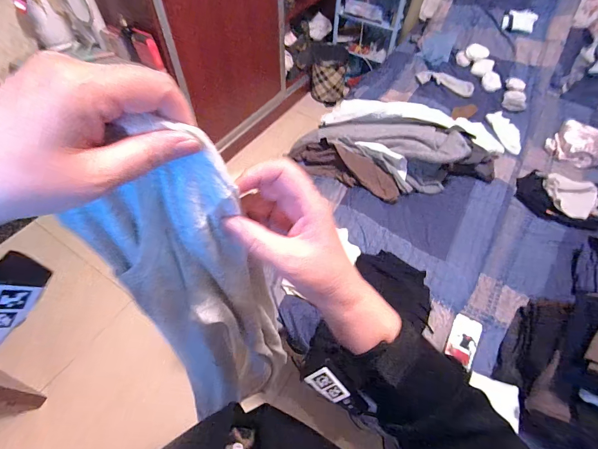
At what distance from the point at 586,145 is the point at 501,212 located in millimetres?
486

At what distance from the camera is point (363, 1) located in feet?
6.854

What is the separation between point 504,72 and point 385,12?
938mm

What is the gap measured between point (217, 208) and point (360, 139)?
1.013 meters

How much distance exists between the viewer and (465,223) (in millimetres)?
1064

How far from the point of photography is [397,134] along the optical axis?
113.9 cm

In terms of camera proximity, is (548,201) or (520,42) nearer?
(548,201)

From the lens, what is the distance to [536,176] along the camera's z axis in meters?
1.203

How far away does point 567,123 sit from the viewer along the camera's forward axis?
4.337 ft

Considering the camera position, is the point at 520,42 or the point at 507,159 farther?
the point at 520,42

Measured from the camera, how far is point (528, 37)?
4.909ft

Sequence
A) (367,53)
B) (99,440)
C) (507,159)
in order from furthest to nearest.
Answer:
(367,53)
(99,440)
(507,159)

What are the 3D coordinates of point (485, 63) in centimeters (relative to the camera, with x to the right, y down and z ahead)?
(83.5, -72.1, 147.5)

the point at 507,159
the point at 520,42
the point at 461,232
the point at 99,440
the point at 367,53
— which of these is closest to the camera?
the point at 461,232

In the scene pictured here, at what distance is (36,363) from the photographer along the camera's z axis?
1.303 meters

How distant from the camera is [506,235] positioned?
3.543ft

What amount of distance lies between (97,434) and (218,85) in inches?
66.77

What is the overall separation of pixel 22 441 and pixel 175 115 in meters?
1.678

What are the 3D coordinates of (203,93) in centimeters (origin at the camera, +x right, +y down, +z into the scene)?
(-50.7, -69.5, 173.8)

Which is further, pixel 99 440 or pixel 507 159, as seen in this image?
pixel 99 440

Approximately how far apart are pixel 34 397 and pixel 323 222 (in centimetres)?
161.8

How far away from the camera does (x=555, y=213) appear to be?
110.7 cm

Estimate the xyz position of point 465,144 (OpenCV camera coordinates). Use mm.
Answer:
(525, -250, 1033)
